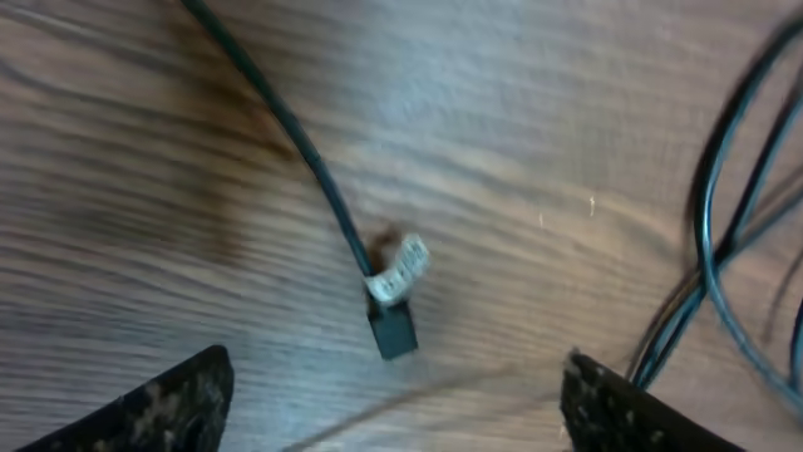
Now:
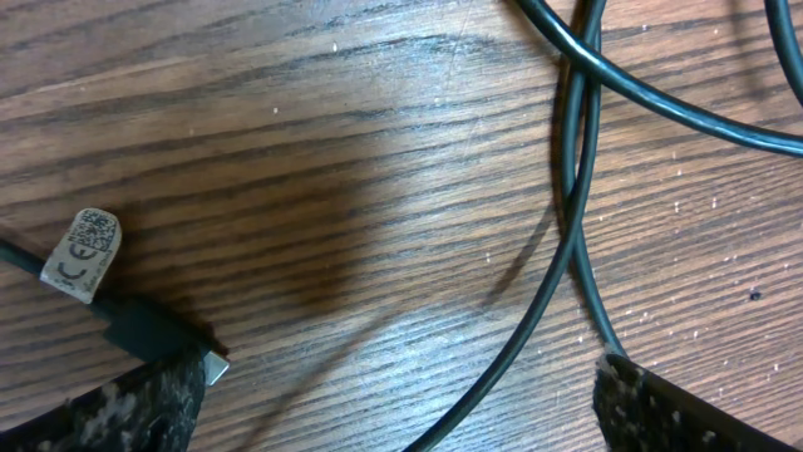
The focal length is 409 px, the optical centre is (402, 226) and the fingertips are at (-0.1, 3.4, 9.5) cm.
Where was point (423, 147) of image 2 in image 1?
[595, 281]
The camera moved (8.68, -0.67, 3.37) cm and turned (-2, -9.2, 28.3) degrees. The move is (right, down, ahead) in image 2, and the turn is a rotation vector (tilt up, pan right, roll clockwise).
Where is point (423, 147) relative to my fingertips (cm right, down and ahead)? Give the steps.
Match in image 1: (595, 281)
Lens distortion: small
Corrected for the turn = (595, 281) rotated by (2, 9.2, -28.3) degrees = (680, 147)
Shift in x = 680 - 423 = 257 px
Pixels from centre = 680 - 402 = 278 px
Depth = (focal length * move right - pixels from centre * move ahead) / shift = (409 * 8.68 - 278 * 3.37) / 257 = (3550.12 - 936.86) / 257 = 2613.26 / 257 = 10.2 cm
Right of the camera = (x - centre x) * depth / focal length = (423 - 402) * 10.2 / 409 = 0.5 cm
Down from the camera = (y - centre y) * depth / focal length = (147 - 226) * 10.2 / 409 = -2.0 cm
Offset = (right, down, depth) - fingertips = (0.5, -2.0, 10.2) - (-0.1, 3.4, 9.5) = (0.6, -5.4, 0.7) cm
Would the fingertips close on that exact spot? no
